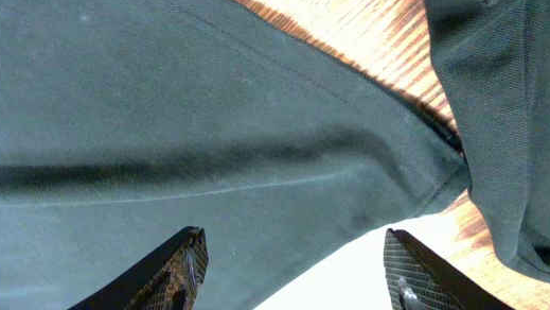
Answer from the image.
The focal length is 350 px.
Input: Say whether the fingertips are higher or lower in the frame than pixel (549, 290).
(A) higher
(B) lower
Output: (A)
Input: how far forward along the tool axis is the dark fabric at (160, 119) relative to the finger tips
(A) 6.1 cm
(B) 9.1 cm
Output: (B)
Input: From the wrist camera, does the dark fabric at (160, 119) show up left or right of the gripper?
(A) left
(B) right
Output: (A)
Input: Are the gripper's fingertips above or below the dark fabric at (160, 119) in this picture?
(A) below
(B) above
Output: (A)
